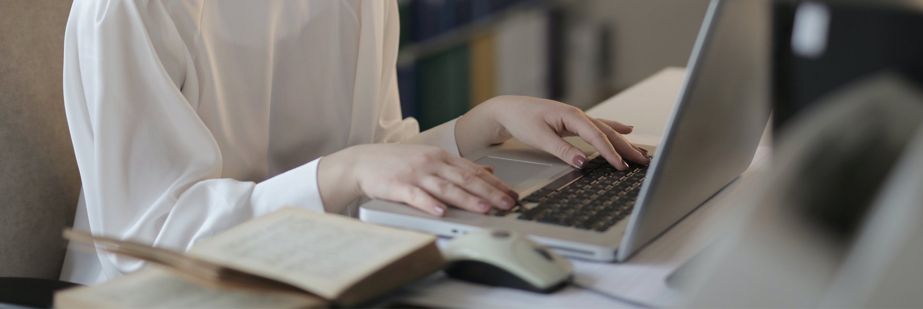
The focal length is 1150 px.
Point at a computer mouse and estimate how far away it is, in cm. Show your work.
Position in the image: (506, 261)
Endpoints: (442, 250), (571, 272)
Size in the image = √((571 - 442)² + (272 - 250)²) = 131 px
Real size ≈ 9.6 cm
Distance from the camera = focal length · real size / size in the image = 1150 · 9.6 / 131 = 84.3 cm
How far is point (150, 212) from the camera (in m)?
1.063
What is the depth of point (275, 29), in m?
1.274
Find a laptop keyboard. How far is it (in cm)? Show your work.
Position in the image: (584, 197)
Endpoints: (495, 214), (643, 179)
Size in the image = √((643 - 495)² + (214 - 179)²) = 152 px
Real size ≈ 13.2 cm
Distance from the camera = focal length · real size / size in the image = 1150 · 13.2 / 152 = 99.9 cm
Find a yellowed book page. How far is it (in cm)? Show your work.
Position in the image: (310, 248)
Endpoints: (192, 248), (434, 241)
Size in the image = √((434 - 192)² + (248 - 241)²) = 242 px
Real size ≈ 17.5 cm
Distance from the camera = focal length · real size / size in the image = 1150 · 17.5 / 242 = 83.2 cm
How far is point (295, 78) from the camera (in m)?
1.319
